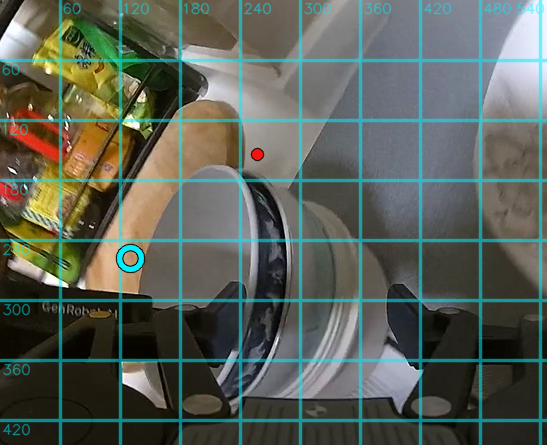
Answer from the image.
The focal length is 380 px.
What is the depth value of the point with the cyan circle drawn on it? 44.4 cm
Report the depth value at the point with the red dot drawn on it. 35.8 cm
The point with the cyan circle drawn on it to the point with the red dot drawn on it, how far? 20.8 cm
